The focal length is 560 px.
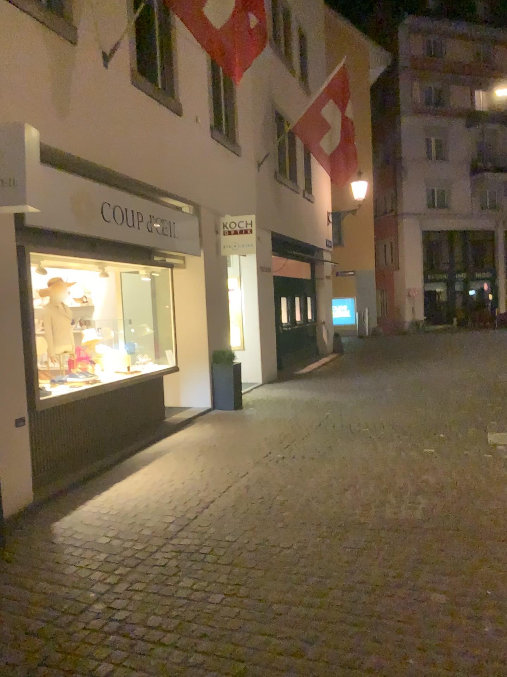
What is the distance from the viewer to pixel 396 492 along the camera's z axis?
14.6 feet

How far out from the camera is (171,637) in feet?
9.20

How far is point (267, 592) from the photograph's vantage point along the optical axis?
123 inches

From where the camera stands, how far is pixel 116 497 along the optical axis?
4758mm

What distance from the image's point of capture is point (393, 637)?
262 centimetres

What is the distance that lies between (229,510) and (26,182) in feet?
9.42

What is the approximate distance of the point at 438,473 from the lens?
188 inches

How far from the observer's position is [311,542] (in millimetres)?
3699

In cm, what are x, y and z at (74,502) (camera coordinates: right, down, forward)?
(-148, 142, 464)

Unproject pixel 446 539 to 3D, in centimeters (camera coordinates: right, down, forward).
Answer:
(123, 132, 357)

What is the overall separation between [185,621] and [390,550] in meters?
1.35

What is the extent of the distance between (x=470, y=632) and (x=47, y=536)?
2876 millimetres

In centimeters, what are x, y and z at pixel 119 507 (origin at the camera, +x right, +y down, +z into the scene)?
(-108, 143, 453)

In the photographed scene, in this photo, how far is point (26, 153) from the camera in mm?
3988

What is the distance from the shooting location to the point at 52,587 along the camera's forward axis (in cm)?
339
